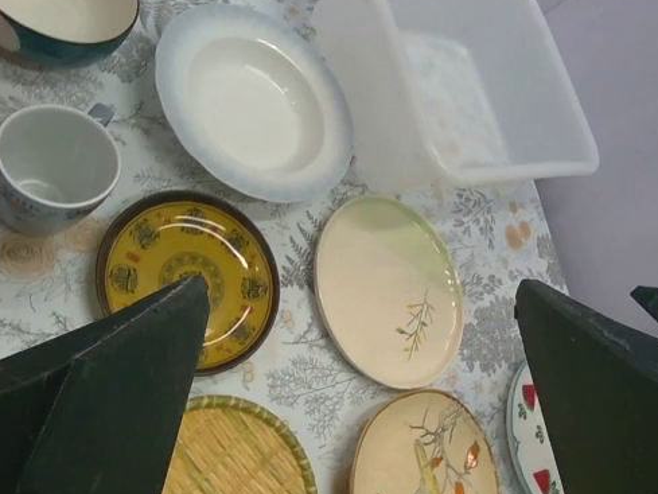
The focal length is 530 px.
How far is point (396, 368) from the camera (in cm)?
53.2
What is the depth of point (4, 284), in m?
0.347
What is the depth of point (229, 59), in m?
0.513
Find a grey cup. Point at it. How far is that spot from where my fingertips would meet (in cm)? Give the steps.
Where the fingertips would meet: pixel (361, 289), depth ≈ 14.9 cm
Grey cup: pixel (54, 163), depth ≈ 35.0 cm
Forward = object depth − fingertip depth = 35.0 − 14.9 = 20.1 cm
Right of the fingertips ≈ -20.7 cm
Down from the fingertips ≈ -6.0 cm
Distance = √(forward² + right² + down²) = √(20.1² + (-20.7)² + (-6.0)²) = 29.5 cm
